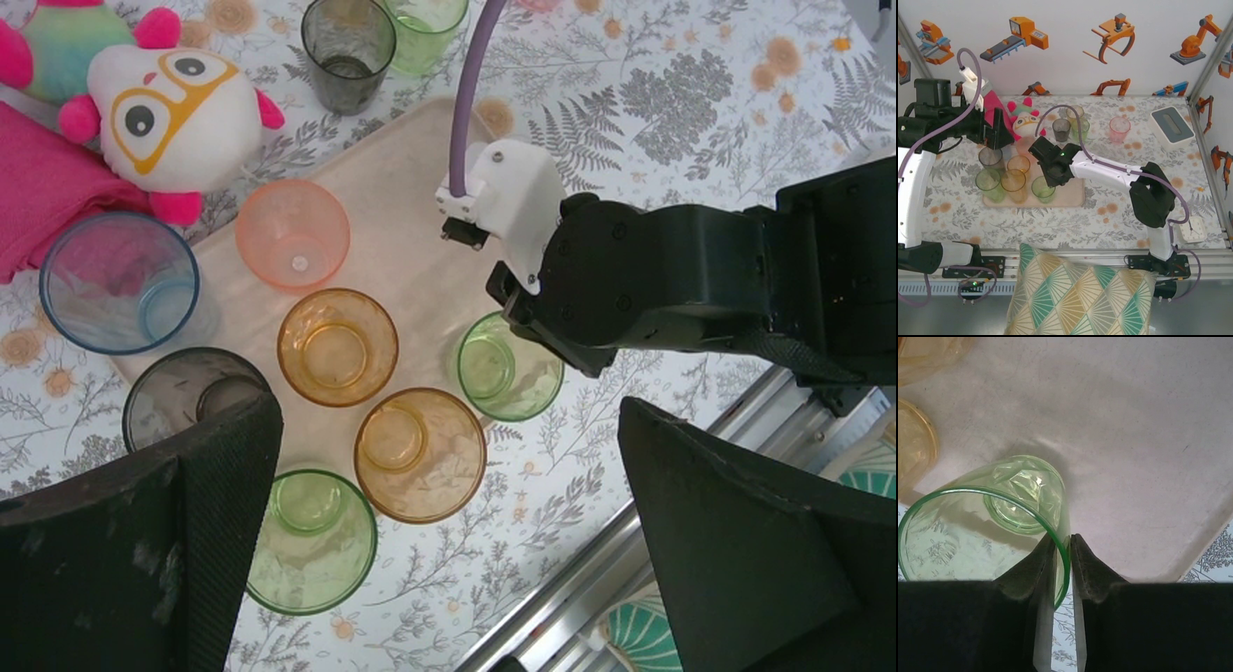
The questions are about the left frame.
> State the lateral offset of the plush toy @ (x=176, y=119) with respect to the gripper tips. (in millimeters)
I'd say 193mm to the left.
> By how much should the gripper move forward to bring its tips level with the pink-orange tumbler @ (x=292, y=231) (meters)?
0.283m more.
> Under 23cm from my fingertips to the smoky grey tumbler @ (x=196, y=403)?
no
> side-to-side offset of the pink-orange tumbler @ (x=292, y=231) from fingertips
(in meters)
It's 0.132m to the left.
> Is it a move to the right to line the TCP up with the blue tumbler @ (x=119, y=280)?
no
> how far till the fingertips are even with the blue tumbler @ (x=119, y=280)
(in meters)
About 0.205m.
